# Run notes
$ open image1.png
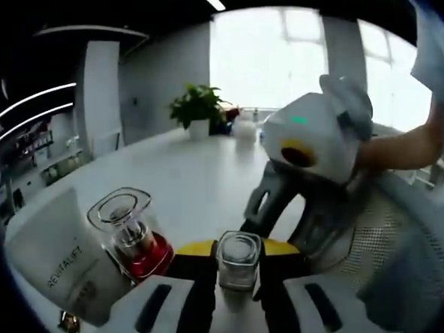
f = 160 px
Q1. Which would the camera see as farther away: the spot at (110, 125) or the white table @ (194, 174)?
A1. The spot at (110, 125).

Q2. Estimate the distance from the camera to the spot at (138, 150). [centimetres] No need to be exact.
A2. 87 centimeters.

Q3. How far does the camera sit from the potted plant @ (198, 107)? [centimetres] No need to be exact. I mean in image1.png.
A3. 88 centimeters.

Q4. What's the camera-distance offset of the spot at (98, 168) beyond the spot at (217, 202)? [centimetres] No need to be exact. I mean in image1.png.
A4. 30 centimeters.

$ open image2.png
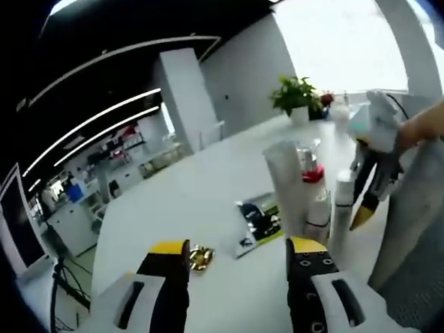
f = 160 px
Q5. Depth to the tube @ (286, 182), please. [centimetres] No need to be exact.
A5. 15 centimeters.

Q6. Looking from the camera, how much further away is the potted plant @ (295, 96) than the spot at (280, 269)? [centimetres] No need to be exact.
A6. 68 centimeters.

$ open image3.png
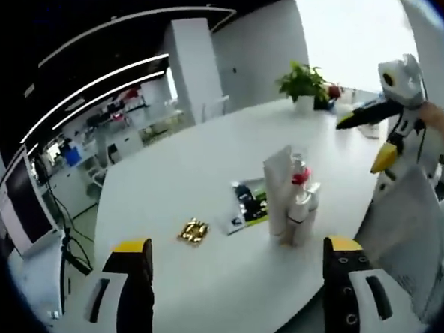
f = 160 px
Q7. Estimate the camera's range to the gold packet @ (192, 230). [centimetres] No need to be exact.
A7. 34 centimeters.

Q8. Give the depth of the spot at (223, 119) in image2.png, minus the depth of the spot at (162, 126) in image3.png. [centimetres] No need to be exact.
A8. -66 centimeters.

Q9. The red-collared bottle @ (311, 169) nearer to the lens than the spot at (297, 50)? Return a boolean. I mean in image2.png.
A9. True

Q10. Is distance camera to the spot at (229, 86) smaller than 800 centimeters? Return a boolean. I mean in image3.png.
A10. True

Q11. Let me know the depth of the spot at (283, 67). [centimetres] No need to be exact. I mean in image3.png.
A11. 209 centimeters.

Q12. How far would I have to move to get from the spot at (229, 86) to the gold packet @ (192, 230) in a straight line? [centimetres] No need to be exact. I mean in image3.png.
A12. 346 centimeters.

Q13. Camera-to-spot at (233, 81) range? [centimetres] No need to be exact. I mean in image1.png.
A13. 205 centimeters.

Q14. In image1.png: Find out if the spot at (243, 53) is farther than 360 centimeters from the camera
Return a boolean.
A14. False

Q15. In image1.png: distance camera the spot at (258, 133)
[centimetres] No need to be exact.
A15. 93 centimeters.

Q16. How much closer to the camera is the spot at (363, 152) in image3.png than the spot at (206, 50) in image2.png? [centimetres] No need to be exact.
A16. 237 centimeters.

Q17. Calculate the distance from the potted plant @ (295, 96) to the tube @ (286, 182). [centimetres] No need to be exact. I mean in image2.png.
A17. 95 centimeters.

